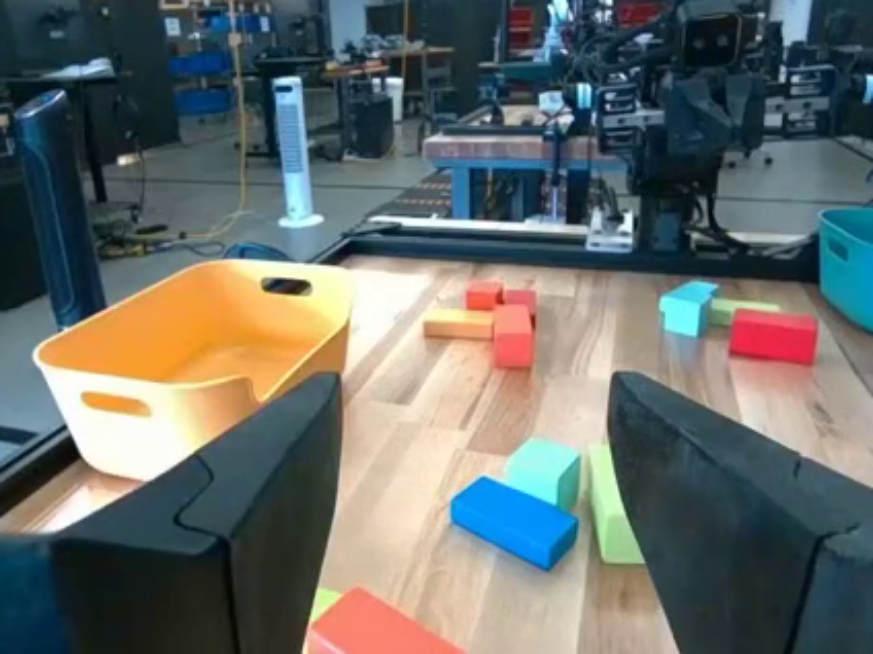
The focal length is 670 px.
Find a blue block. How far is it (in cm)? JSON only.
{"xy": [515, 521], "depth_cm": 33.8}
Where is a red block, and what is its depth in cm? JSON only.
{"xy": [777, 336], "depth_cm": 51.8}
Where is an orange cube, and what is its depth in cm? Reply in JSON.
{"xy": [511, 325], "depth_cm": 53.4}
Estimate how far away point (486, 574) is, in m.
0.328
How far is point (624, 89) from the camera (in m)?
0.558
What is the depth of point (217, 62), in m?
5.119
